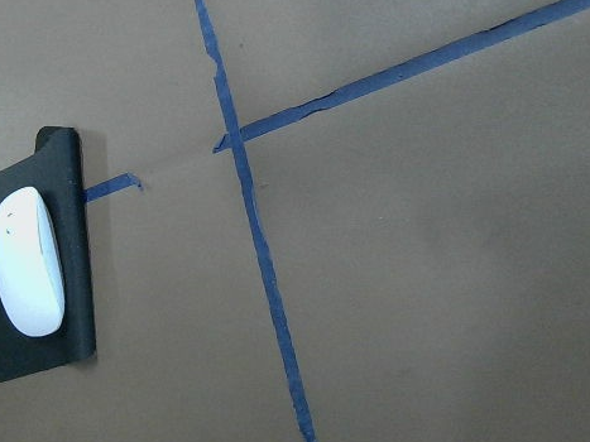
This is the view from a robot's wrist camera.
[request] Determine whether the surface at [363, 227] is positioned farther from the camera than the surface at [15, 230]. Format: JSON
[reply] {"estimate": false}
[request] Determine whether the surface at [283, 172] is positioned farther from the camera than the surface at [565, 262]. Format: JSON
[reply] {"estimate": true}
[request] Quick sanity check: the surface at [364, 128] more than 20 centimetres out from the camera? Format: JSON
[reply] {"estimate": true}
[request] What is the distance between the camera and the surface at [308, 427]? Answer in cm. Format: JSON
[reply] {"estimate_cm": 36.9}
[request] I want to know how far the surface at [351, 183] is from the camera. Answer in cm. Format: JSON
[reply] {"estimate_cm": 36.0}
